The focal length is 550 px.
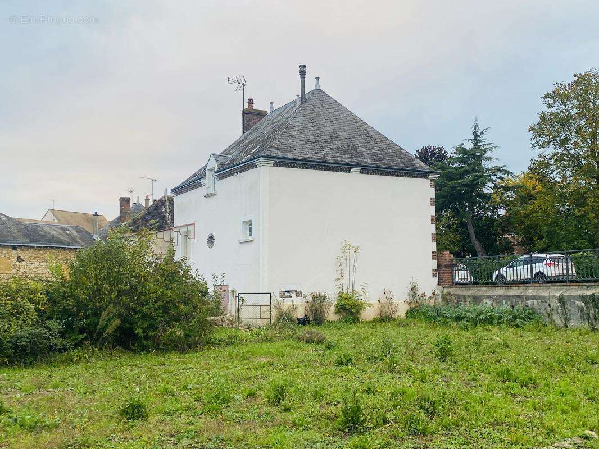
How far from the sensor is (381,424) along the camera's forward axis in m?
7.02

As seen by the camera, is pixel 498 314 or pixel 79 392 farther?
pixel 498 314

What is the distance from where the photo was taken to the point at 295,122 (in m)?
23.0

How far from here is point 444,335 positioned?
13109mm

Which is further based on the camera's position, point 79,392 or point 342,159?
point 342,159

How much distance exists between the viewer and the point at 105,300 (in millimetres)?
13297

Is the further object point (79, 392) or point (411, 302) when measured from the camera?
point (411, 302)

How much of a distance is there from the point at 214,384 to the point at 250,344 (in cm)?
519

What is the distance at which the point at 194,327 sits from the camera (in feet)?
46.1

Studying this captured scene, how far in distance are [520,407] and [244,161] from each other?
1560 centimetres

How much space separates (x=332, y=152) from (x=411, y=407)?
51.7 feet

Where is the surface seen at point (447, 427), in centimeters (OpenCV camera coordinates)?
(185, 254, 688)

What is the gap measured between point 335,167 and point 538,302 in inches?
353

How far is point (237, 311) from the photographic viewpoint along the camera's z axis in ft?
66.7

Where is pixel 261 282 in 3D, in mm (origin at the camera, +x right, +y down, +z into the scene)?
(-1421, 2126, 20375)

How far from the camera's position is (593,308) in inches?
615

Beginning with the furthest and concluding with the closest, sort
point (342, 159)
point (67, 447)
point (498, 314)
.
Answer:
1. point (342, 159)
2. point (498, 314)
3. point (67, 447)

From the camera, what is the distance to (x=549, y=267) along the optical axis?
60.4 ft

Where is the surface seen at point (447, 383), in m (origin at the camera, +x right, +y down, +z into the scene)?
(2.47, 2.64, 9.20)

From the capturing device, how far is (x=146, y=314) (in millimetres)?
13727

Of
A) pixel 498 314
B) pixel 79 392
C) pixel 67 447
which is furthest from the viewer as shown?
pixel 498 314

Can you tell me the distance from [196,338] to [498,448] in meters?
9.39

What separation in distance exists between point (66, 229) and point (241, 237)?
82.5 feet
